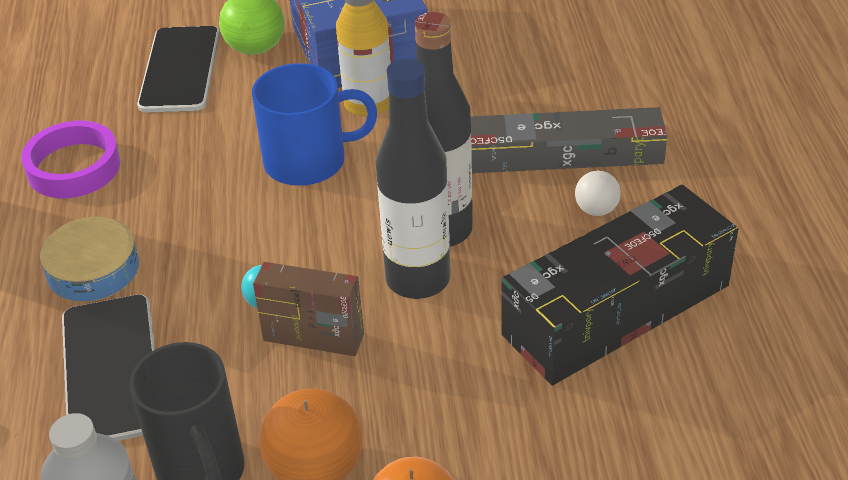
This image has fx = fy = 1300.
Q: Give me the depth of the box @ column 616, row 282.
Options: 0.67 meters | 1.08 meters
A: 1.08 meters
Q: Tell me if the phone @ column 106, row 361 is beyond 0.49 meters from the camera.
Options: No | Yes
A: Yes
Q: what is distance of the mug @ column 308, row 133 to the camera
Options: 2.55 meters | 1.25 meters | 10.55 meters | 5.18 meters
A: 1.25 meters
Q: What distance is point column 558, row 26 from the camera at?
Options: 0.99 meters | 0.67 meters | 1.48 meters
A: 1.48 meters
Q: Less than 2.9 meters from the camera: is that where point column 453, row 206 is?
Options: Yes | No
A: Yes
